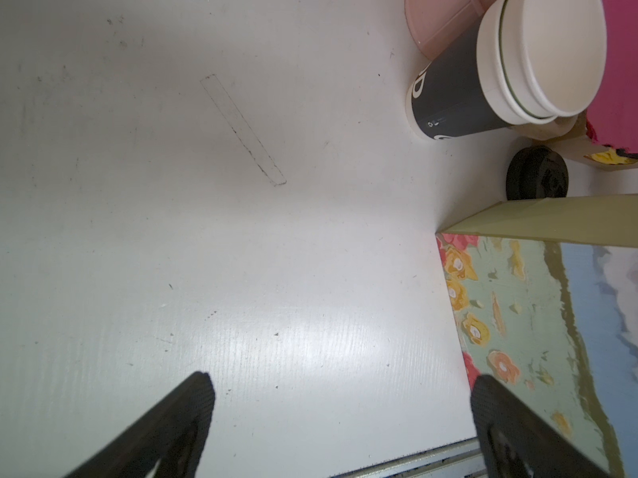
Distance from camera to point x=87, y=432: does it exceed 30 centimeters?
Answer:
No.
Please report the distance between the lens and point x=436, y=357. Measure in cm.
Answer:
Depth: 29.6 centimeters.
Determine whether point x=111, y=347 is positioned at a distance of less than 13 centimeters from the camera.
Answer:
No.
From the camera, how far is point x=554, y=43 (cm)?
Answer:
It's roughly 14.9 centimeters from the lens.
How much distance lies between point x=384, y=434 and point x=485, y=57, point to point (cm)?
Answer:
Around 32.9 centimeters.
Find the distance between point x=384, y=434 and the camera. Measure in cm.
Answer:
27.9 centimeters from the camera.
